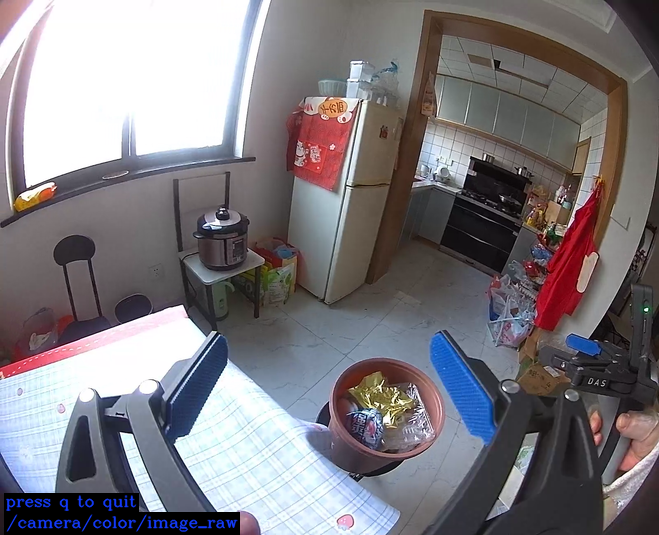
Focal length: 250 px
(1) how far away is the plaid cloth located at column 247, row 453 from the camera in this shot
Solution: around 0.30 m
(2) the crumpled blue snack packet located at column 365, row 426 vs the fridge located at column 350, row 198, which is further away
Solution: the fridge
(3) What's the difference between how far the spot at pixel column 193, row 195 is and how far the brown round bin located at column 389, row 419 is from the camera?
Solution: around 0.81 m
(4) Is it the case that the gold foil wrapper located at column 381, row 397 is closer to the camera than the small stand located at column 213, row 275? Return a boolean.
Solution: true
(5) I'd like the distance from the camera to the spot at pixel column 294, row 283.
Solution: around 1.84 m
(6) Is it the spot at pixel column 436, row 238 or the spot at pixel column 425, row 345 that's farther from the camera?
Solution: the spot at pixel column 436, row 238
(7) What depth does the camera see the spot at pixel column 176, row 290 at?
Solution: around 1.41 m
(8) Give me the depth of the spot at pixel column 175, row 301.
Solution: around 1.43 m
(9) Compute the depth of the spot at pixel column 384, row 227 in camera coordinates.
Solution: around 1.92 m
